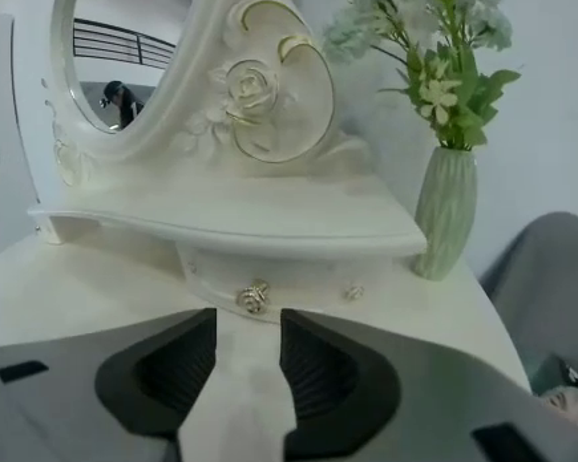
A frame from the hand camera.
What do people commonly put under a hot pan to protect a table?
A trivet
How far away from the viewer does point (x=69, y=321) sit? Tell me briefly.
The distance from the camera to point (x=69, y=321) is 13.3 cm.
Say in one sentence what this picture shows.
An open gripper with black fingers faces an ornate white dressing table with a mirror, a small drawer and a green vase of flowers.
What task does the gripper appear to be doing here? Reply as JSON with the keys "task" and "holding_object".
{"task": "possibly approaching the drawer to open it", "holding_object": false}
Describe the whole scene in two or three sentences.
A cream-white vanity with carved floral decoration and gold trim stands against a pale wall, with a mirror on top that reflects a person in dark clothing and a railing. A ribbed green vase holding pale flowers and green leaves stands on the right, near a grey rounded object that looks like a chair back. Two dark gripper fingers reach in from the bottom of the view, with nothing between them.
